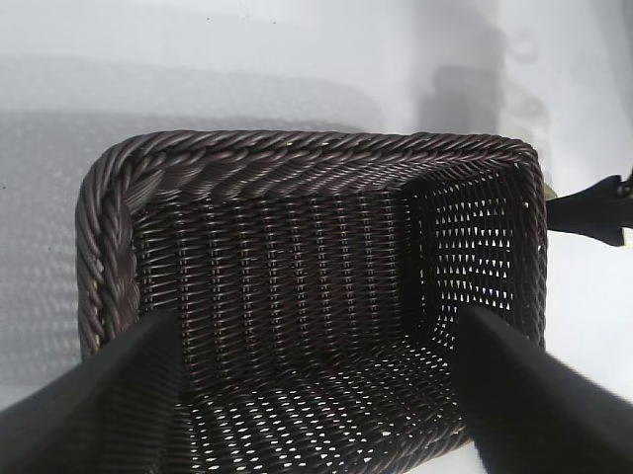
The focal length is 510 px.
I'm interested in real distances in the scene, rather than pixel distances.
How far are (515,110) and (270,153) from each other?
0.32 m

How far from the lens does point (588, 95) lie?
0.52 meters

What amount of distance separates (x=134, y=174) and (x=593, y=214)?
13.17 inches

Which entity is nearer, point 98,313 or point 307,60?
point 98,313

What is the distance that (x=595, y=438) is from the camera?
3.12 inches

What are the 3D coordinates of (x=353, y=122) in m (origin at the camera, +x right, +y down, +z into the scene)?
(0.023, -0.074, 0.377)

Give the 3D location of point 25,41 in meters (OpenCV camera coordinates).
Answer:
(-0.155, -0.095, 0.268)

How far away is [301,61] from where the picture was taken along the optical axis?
352mm

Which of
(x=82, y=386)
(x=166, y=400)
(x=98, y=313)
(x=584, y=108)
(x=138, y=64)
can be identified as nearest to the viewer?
(x=82, y=386)

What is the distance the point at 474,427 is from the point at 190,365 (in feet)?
0.74

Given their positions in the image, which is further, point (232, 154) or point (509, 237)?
point (509, 237)

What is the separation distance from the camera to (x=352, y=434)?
11.22 inches

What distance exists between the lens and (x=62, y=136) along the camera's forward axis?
0.28 metres

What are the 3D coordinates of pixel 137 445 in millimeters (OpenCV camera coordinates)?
(-28, 34, 78)

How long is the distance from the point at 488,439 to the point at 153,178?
0.17 m

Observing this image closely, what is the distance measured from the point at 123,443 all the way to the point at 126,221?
16.1 centimetres

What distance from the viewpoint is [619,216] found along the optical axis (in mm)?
372

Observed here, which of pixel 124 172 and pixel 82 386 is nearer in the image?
pixel 82 386

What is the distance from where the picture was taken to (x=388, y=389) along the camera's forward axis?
327 millimetres

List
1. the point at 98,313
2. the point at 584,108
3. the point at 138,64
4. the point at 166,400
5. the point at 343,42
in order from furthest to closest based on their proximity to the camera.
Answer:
1. the point at 584,108
2. the point at 343,42
3. the point at 138,64
4. the point at 98,313
5. the point at 166,400

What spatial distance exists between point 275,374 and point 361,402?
0.06 m

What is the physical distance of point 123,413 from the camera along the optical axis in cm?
7.1

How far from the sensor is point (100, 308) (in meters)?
0.20
